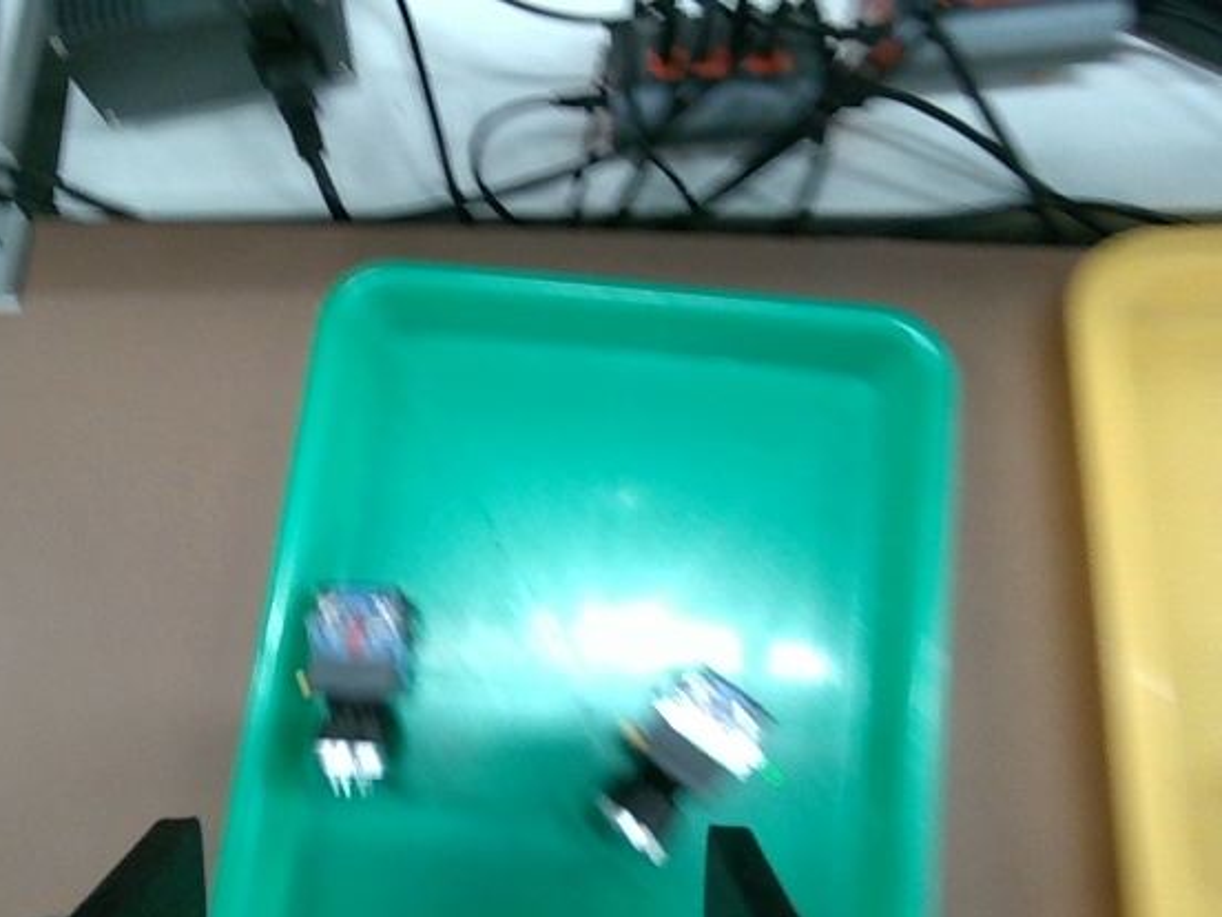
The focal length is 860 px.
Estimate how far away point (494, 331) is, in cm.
36.4
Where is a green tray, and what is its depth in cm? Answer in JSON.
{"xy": [614, 486], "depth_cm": 35.3}
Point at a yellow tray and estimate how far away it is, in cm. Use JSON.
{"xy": [1145, 297], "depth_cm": 33.6}
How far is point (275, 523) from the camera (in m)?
0.360
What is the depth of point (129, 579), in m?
0.359
